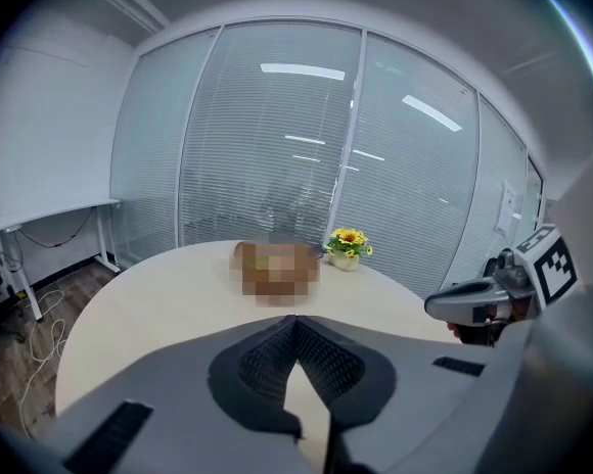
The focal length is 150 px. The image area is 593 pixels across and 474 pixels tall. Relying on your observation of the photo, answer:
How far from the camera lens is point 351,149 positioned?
816 millimetres

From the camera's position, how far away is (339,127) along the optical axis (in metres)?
0.80

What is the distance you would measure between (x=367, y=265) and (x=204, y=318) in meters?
0.98

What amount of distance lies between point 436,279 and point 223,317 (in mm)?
1465

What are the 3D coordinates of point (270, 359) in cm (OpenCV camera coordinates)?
(-1.4, 6.5, 6.9)

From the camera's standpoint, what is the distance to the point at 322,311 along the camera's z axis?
14.38 inches

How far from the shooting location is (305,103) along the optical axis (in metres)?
0.77

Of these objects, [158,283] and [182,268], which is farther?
[182,268]

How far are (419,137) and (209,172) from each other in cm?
139.8

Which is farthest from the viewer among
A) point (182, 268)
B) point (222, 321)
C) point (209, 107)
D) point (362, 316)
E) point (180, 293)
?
point (209, 107)

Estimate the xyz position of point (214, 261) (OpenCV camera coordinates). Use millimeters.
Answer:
(-284, 82, 492)

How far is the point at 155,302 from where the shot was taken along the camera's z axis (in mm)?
251

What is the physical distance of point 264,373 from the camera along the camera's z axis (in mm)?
61

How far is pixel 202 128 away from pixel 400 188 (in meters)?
1.35

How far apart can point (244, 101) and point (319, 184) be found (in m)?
0.73

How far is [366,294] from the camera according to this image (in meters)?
0.47

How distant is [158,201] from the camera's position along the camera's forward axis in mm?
952

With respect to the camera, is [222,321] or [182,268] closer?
[222,321]

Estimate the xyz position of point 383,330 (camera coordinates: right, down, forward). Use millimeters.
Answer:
(217, 230, 317)

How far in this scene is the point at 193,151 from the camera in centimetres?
87.1

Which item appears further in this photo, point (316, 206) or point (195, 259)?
point (316, 206)

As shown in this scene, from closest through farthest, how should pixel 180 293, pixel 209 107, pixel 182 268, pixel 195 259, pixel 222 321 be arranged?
1. pixel 222 321
2. pixel 180 293
3. pixel 182 268
4. pixel 195 259
5. pixel 209 107

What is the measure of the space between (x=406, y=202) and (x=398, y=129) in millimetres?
471
